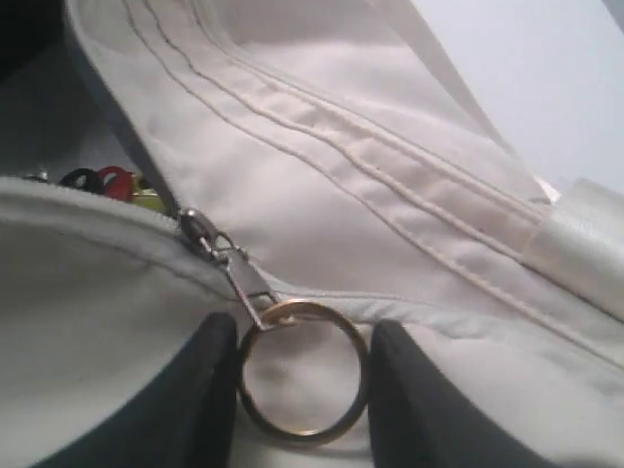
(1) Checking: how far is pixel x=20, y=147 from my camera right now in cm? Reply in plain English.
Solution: The z-distance from the camera to pixel x=20, y=147 is 26 centimetres.
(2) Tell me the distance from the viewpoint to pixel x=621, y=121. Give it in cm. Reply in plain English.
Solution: The camera depth at pixel x=621, y=121 is 36 centimetres.
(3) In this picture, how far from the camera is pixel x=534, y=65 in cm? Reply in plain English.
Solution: Pixel x=534, y=65 appears at a camera distance of 38 centimetres.
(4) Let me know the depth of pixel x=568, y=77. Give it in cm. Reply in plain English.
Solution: In this image, the depth of pixel x=568, y=77 is roughly 37 centimetres.
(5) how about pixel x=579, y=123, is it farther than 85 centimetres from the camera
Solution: no
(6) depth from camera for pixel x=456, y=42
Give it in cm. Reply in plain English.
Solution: The picture puts pixel x=456, y=42 at a depth of 38 centimetres.
